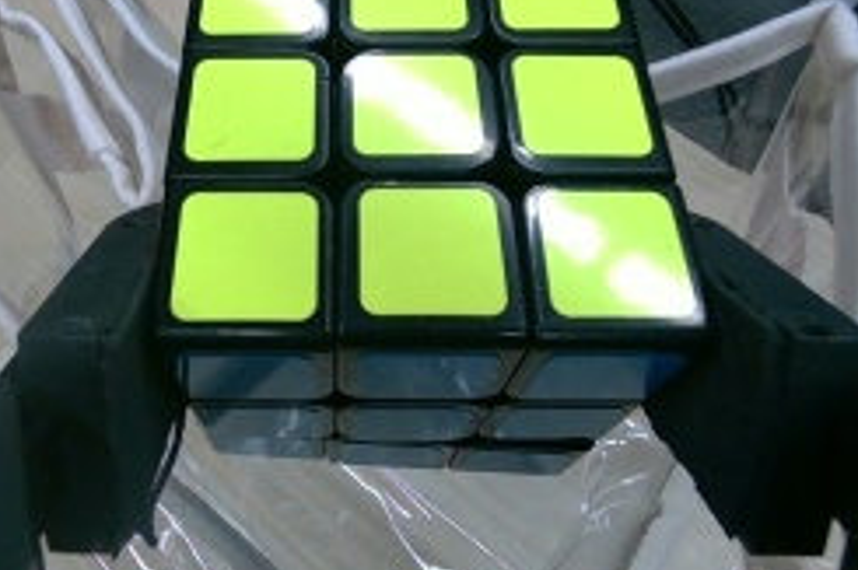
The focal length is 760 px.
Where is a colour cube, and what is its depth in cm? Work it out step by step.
Pixel: (429, 302)
Edge pixels: (166, 208), (681, 208)
Apparent span = 681 − 166 = 515 px
Actual span ≈ 5.5 cm
Distance = focal length × actual span ÷ apparent span = 760 × 5.5 ÷ 515 = 8.1 cm
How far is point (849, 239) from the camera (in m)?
0.132
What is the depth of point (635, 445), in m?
0.312
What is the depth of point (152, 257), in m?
0.084
